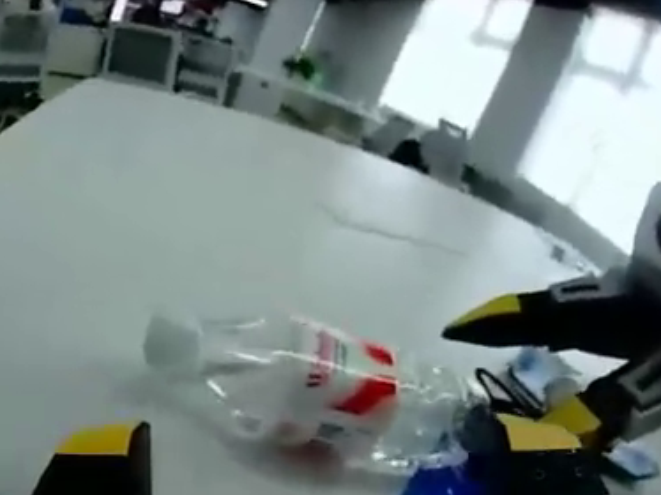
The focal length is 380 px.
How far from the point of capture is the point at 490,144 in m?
3.035

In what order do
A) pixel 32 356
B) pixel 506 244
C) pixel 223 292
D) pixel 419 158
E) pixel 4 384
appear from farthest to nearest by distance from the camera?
pixel 419 158
pixel 506 244
pixel 223 292
pixel 32 356
pixel 4 384

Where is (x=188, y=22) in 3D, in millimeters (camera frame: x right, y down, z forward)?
(-2189, -3621, 4871)

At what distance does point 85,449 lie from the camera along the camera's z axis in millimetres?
73

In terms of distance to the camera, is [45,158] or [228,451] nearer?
[228,451]

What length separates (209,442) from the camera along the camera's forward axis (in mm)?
150

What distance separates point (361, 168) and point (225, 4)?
5.894m

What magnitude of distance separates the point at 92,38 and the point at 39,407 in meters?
4.958

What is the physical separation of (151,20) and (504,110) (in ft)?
9.425

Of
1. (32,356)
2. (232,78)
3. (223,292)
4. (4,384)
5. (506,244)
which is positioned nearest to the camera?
(4,384)

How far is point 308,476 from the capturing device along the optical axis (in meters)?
0.155

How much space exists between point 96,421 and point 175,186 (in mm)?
288

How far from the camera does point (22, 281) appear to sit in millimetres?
170

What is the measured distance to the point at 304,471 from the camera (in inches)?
6.21

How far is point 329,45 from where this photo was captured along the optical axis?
5.770m

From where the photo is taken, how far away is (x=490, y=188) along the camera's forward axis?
2.964 m

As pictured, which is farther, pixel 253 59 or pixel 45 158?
pixel 253 59

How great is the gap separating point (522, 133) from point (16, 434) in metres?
3.350

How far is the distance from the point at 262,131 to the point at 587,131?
2641mm

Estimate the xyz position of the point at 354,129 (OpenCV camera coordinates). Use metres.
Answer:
(0.238, -1.135, 3.502)

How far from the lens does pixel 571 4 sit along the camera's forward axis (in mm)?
2295

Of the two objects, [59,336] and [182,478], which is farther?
[59,336]

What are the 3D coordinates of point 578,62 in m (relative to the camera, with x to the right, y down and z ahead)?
(2.050, -1.530, 2.305)
